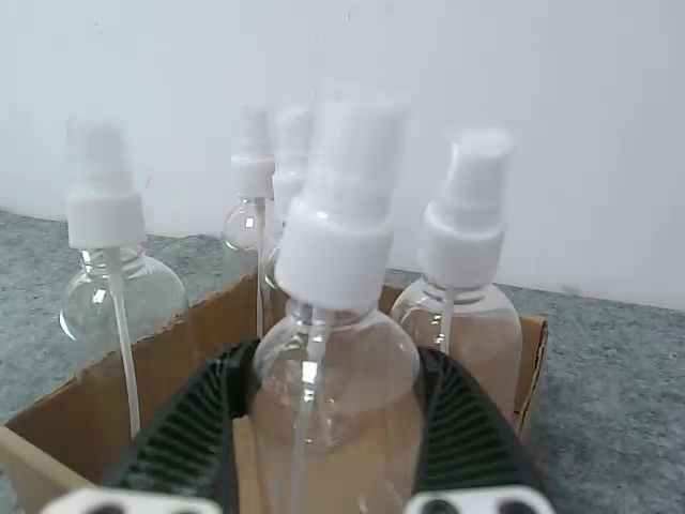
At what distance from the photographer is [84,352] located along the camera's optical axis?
0.588ft

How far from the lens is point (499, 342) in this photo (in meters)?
0.159

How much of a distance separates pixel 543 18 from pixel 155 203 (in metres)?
0.372

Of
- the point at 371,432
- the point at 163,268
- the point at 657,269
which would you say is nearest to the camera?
the point at 371,432

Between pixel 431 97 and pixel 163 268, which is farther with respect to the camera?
pixel 431 97

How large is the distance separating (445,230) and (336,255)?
0.056 m

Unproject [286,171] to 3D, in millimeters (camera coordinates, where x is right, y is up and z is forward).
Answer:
(-26, 33, 185)

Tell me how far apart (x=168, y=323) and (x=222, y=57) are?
11.16 inches

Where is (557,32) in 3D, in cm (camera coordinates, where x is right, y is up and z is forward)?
(12.9, 14.3, 30.7)

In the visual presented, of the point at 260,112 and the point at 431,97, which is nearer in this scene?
the point at 260,112

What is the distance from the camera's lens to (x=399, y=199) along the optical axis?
387mm

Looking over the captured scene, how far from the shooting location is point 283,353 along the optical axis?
111 mm

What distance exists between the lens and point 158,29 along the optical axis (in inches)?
15.98

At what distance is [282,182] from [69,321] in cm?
9.3

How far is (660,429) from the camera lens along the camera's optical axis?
242 millimetres

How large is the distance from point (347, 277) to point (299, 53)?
1.059ft

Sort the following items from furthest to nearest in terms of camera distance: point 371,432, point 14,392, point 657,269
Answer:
point 657,269, point 14,392, point 371,432

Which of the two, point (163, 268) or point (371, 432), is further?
point (163, 268)

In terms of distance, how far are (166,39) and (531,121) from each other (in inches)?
11.92

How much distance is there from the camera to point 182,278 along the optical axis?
397mm

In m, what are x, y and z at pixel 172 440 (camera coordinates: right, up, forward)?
(-0.033, -0.033, 0.088)

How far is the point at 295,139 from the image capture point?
183 millimetres

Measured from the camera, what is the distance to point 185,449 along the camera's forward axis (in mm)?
87
